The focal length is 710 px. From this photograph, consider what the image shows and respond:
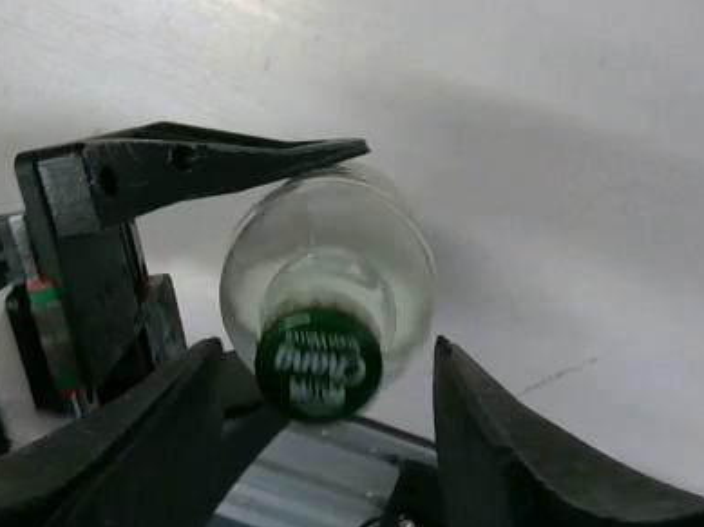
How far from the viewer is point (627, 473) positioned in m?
0.081

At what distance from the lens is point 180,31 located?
1.353ft

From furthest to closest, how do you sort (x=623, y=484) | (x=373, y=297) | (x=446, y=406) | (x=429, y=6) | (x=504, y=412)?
(x=429, y=6), (x=373, y=297), (x=446, y=406), (x=504, y=412), (x=623, y=484)

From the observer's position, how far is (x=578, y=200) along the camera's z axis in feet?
1.376

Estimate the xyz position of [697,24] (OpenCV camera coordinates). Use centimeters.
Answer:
(19.6, -13.5, 40.1)

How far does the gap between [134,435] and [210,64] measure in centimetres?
35.4

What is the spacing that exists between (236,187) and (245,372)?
0.070 meters

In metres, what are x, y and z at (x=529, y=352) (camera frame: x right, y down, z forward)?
(0.109, 0.054, 0.436)

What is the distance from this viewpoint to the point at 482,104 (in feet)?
1.354

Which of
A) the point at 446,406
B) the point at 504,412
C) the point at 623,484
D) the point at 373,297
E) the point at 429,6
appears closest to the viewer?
the point at 623,484

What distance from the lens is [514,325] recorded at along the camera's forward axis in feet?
1.421

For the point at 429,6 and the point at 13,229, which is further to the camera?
the point at 429,6

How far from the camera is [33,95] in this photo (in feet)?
1.383

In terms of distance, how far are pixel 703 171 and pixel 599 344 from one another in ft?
0.388

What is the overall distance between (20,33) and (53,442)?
39.3 cm

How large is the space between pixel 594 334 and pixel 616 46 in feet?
0.555

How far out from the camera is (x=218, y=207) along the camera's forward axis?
428mm

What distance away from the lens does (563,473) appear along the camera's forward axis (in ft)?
0.262

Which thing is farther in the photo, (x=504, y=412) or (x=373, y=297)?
(x=373, y=297)

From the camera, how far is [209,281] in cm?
43.6

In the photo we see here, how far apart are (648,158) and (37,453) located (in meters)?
0.398

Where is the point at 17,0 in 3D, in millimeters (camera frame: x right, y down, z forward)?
(-195, -153, 413)

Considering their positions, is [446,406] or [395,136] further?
[395,136]
